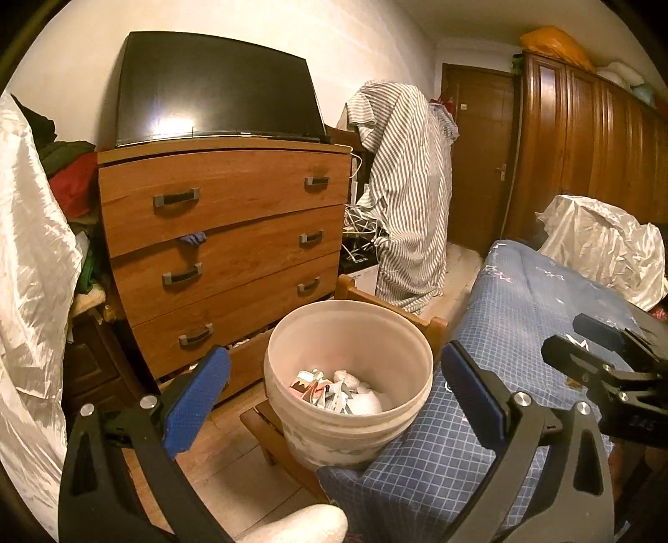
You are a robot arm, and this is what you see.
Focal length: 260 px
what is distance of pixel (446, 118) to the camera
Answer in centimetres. Roughly 192.3 centimetres from the viewpoint.
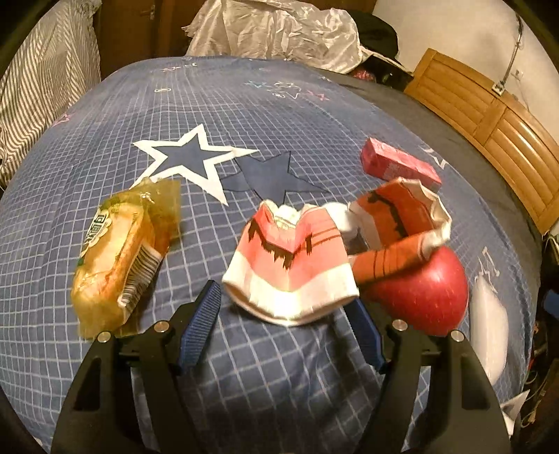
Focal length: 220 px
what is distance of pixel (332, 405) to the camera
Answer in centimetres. Roughly 8.8 centimetres from the viewpoint.
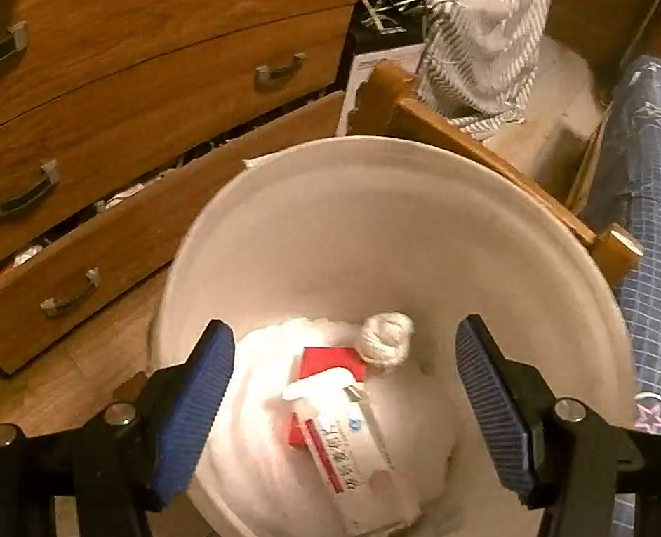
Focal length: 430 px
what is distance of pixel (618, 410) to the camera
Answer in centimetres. Roughly 17.5 centimetres from the viewpoint.
